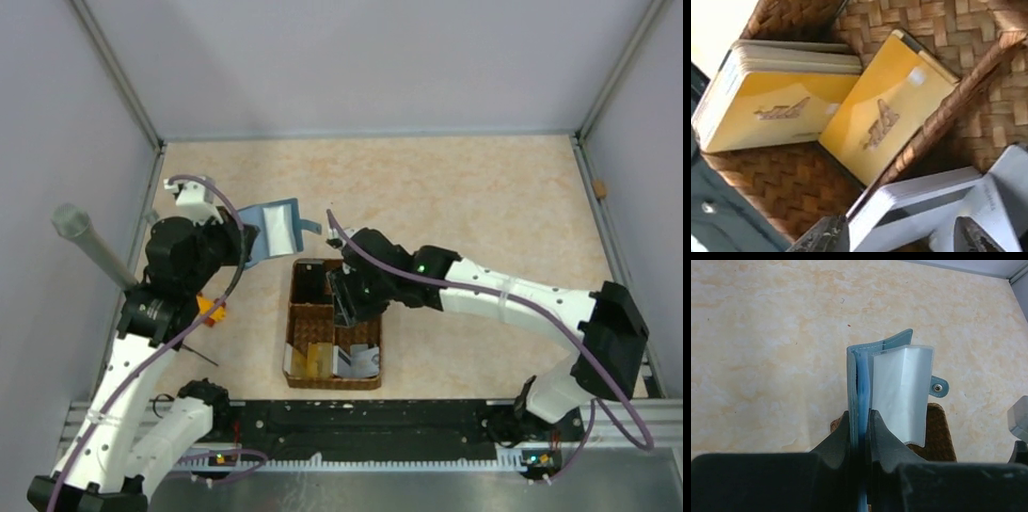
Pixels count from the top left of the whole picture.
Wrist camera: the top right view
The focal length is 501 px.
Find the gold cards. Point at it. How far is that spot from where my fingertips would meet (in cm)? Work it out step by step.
Where the fingertips would meet: pixel (897, 222), depth ≈ 14.9 cm
Gold cards: pixel (779, 93), depth ≈ 25.2 cm
Forward = object depth - fingertip depth = 25.2 - 14.9 = 10.3 cm
Right of the fingertips ≈ -6.2 cm
Down from the fingertips ≈ -5.1 cm
Straight-line distance = √(forward² + right² + down²) = √(10.3² + (-6.2)² + (-5.1)²) = 13.1 cm
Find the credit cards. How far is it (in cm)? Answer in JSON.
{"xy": [888, 105], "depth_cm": 28.9}
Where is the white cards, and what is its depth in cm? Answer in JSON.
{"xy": [929, 202], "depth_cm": 25.0}
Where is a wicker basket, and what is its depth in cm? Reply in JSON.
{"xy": [975, 36], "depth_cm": 26.5}
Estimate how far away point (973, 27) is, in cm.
26.3
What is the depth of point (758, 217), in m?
0.356
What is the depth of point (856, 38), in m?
0.291
